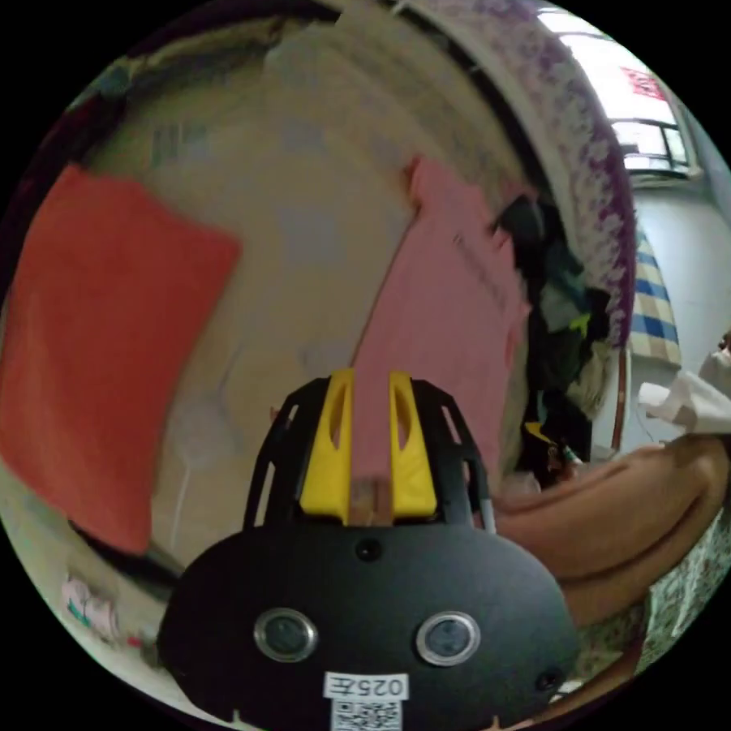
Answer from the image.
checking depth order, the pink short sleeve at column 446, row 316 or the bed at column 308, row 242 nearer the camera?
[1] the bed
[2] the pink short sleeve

1

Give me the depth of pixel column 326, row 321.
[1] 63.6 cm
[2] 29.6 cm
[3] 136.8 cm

2

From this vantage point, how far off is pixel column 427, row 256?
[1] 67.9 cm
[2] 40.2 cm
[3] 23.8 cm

2

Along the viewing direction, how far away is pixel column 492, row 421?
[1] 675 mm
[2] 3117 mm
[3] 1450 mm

1

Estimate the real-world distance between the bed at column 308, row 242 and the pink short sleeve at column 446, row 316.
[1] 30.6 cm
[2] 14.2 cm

1

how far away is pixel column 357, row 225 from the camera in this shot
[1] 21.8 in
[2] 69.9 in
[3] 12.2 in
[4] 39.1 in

3

